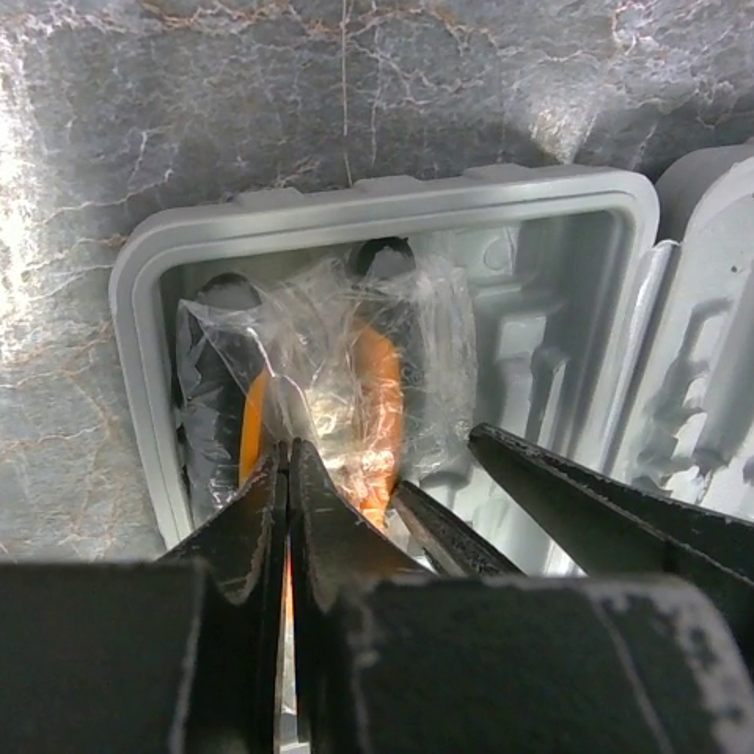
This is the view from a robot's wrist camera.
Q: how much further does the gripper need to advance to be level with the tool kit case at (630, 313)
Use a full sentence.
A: Only counting the approach direction, the tool kit case at (630, 313) is forward of the fingertip plane by 2.8 centimetres.
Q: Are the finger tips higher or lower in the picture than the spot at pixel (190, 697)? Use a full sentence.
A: The finger tips are higher in the picture.
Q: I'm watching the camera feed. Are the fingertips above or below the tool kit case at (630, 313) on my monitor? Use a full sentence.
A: In the image, the fingertips are below the tool kit case at (630, 313).
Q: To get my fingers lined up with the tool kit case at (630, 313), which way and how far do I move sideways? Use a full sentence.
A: The side offset from the fingertips to the tool kit case at (630, 313) works out to 8.4 centimetres to the right.
